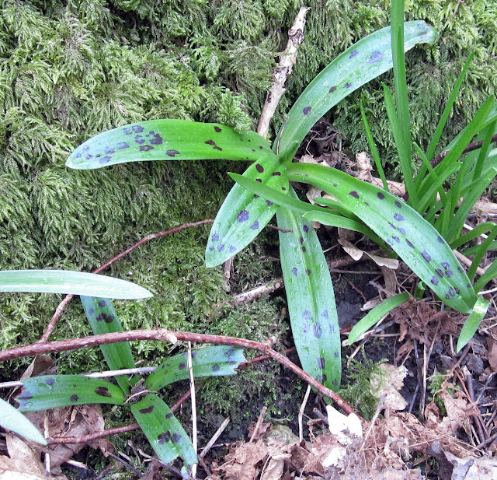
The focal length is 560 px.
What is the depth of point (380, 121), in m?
0.386
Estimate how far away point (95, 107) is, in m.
0.324
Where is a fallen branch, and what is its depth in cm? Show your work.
Pixel: (171, 338)
Edges: (0, 353), (351, 409)
Size in the image = √((351 - 0)² + (409 - 353)²) = 355 px
Real size ≈ 17.9 cm
Distance from the camera = focal length · real size / size in the image = 560 · 17.9 / 355 = 28.2 cm
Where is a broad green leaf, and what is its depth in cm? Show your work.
Pixel: (167, 143)
Edges: (71, 154), (265, 140)
Size in the image = √((265 - 71)² + (154 - 140)²) = 195 px
Real size ≈ 11.0 cm
Distance from the camera = focal length · real size / size in the image = 560 · 11.0 / 195 = 31.6 cm
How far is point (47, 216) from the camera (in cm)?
31.6
